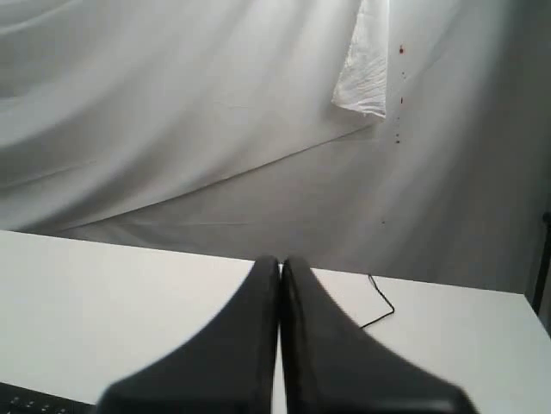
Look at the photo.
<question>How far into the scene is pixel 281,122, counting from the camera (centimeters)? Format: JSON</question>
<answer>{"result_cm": 121}</answer>
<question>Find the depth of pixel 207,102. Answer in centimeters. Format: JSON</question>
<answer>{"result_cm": 122}</answer>
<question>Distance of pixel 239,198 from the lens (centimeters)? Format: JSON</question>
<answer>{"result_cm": 133}</answer>
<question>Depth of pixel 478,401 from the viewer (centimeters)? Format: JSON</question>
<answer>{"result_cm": 48}</answer>
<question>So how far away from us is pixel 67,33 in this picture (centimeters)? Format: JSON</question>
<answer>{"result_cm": 122}</answer>
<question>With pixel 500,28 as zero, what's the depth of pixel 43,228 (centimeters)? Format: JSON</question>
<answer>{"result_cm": 45}</answer>
